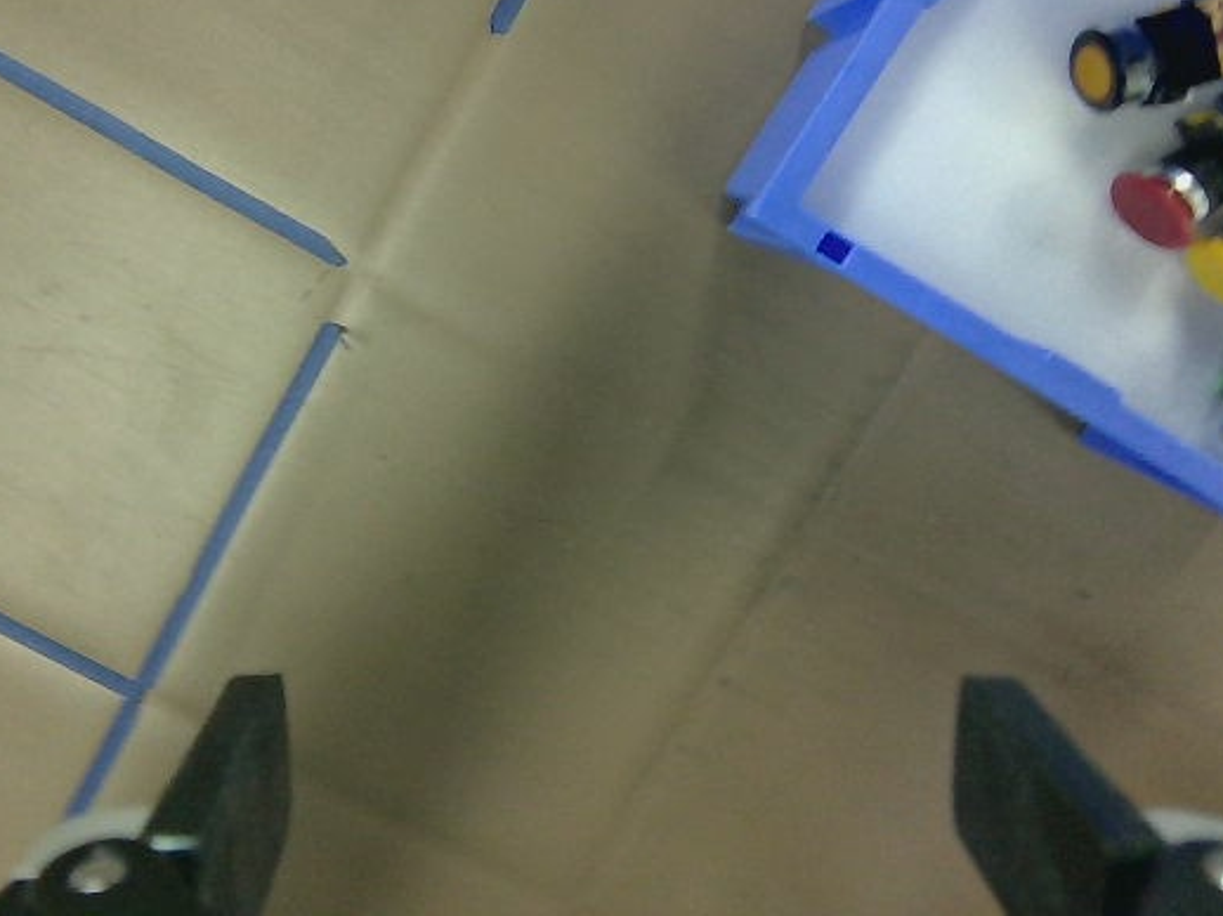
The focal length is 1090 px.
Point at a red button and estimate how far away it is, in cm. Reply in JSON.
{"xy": [1148, 206], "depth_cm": 45.3}
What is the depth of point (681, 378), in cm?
50.5
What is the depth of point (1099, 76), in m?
0.452
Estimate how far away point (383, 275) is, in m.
0.499
